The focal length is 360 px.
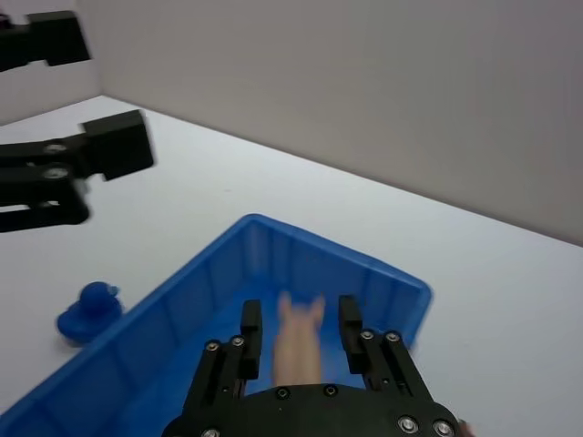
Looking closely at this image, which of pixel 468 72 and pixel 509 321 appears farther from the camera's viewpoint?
pixel 468 72

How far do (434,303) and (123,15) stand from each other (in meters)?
0.68

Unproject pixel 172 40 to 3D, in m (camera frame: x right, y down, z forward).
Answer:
(-0.196, -0.299, 0.597)

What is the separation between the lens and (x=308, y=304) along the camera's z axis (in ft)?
1.13

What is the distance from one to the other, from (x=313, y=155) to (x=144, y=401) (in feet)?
1.35

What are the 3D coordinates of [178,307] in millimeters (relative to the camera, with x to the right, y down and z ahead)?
(-89, 70, 285)

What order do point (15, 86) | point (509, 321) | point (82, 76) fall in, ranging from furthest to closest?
point (82, 76)
point (15, 86)
point (509, 321)

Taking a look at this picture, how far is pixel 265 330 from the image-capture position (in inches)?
12.73

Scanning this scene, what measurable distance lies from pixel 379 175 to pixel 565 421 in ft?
1.13

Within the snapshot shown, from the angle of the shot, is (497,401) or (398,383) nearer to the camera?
(398,383)

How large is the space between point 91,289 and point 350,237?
0.28m

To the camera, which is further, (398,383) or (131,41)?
(131,41)

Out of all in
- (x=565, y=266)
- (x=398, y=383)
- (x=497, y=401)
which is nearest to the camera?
(x=398, y=383)

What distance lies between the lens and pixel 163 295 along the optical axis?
0.873 ft

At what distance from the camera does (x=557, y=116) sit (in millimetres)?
378

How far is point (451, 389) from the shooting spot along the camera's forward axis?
290 mm

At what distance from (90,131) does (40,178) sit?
0.068 feet

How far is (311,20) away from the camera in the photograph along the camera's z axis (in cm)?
46.4

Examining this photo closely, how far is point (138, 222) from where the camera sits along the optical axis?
1.448ft

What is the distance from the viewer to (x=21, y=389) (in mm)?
285

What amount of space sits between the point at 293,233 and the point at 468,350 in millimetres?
188

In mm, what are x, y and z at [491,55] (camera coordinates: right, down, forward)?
(217, -175, 382)

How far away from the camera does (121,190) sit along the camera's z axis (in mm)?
490
